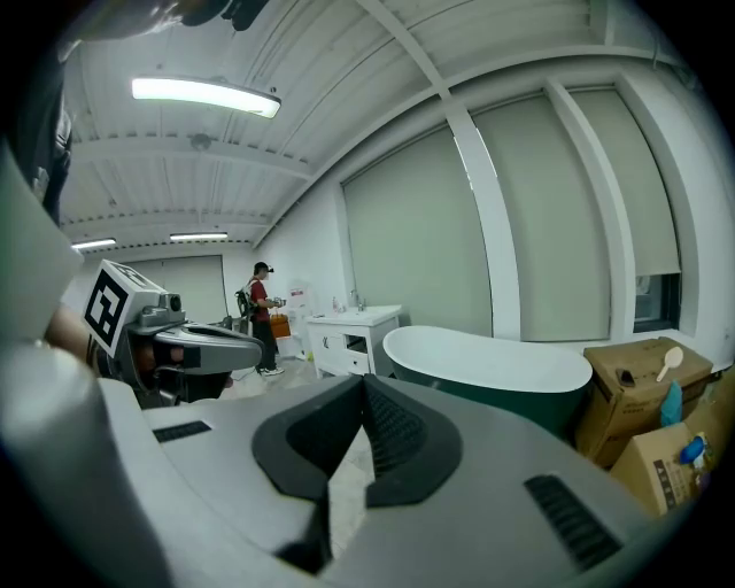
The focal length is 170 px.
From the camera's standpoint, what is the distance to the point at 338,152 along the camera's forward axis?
1.72 m

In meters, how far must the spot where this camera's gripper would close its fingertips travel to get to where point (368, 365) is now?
1.41

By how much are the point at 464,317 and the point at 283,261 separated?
341.9 cm

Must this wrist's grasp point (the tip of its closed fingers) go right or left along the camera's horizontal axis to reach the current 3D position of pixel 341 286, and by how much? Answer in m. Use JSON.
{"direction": "left", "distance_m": 0.347}

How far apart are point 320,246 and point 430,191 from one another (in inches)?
64.46

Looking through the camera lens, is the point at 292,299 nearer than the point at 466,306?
No

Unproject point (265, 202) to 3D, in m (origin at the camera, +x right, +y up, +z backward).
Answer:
(-1.953, 1.691, -2.792)

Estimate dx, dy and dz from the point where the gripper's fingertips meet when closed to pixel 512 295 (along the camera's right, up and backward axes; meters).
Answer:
(1.048, 0.024, -0.934)

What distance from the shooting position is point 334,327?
5.349 feet

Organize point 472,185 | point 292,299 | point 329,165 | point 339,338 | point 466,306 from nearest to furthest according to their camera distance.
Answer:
1. point 472,185
2. point 466,306
3. point 339,338
4. point 329,165
5. point 292,299

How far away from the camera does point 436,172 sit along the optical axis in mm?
1399

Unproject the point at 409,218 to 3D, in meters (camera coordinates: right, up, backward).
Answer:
(0.416, 0.746, -1.666)

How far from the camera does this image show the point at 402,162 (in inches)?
63.23

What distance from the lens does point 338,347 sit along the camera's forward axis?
1.63 meters

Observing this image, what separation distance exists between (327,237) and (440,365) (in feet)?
6.74

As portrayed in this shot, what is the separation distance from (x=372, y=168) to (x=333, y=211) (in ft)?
2.47

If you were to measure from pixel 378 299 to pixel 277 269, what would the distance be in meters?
2.78

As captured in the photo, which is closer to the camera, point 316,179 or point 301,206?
point 316,179

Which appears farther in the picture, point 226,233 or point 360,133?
point 226,233

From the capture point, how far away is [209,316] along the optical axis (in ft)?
12.34

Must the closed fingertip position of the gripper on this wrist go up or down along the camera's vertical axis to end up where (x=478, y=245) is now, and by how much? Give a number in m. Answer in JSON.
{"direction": "up", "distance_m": 0.443}

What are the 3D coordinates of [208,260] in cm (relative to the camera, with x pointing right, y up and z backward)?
(-454.2, 89.5, -382.6)

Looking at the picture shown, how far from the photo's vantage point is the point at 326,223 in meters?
2.30

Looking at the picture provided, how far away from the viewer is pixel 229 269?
417.0 centimetres

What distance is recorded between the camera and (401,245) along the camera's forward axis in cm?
177.0

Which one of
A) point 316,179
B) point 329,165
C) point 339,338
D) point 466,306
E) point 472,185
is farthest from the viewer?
point 316,179

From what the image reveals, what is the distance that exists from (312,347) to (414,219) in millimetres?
1811
